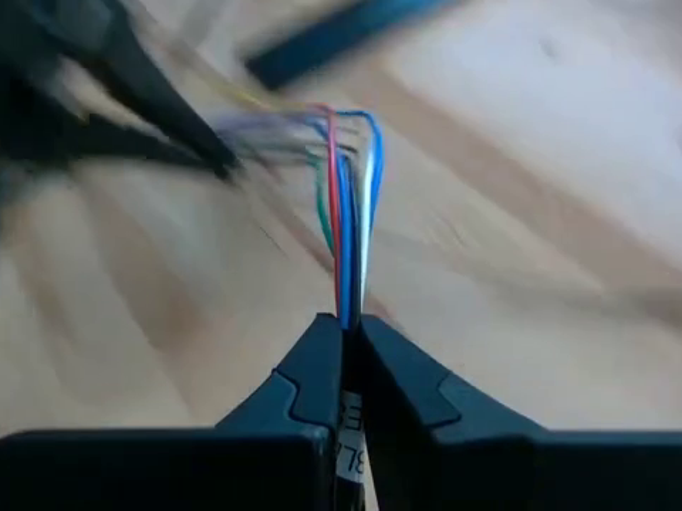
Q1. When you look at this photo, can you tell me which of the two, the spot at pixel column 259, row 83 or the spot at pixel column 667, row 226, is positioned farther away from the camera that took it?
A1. the spot at pixel column 259, row 83

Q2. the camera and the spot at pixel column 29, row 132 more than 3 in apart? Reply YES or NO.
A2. YES

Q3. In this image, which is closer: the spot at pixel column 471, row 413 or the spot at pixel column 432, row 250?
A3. the spot at pixel column 471, row 413

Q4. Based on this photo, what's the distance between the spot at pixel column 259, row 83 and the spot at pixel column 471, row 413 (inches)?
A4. 11.5 in

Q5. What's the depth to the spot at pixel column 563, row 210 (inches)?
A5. 9.1 in

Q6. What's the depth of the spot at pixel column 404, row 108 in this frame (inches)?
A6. 11.0 in

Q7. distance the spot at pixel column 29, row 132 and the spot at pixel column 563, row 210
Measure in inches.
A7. 9.2 in

